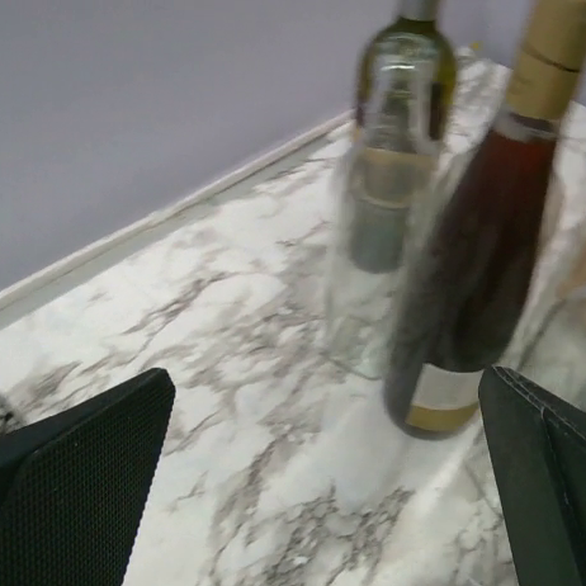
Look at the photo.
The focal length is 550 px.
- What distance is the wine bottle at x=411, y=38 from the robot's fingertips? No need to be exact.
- 0.19 m.
